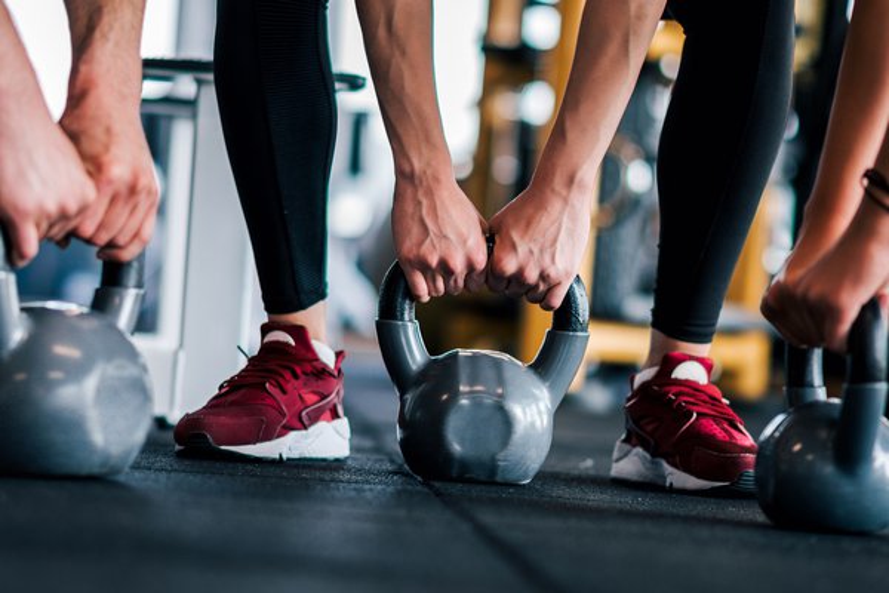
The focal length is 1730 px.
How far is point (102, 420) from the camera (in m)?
1.514
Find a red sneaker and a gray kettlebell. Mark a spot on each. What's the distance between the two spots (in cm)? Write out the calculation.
Red sneaker: pixel (276, 403), depth ≈ 183.0 cm
Gray kettlebell: pixel (477, 393), depth ≈ 168.2 cm
Gap in the image plane ≈ 21.2 cm
Depth gap = 183.0 − 168.2 = 14.8 cm
Distance = √(gap in the image plane² + depth gap²) = √(21.2² + 14.8²) = 25.9 cm
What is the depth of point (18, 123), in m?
1.457
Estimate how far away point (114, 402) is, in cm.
151.9
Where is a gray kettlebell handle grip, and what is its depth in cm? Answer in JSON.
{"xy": [544, 362], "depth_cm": 175.6}
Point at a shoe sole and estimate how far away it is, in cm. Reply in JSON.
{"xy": [288, 444], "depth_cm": 183.5}
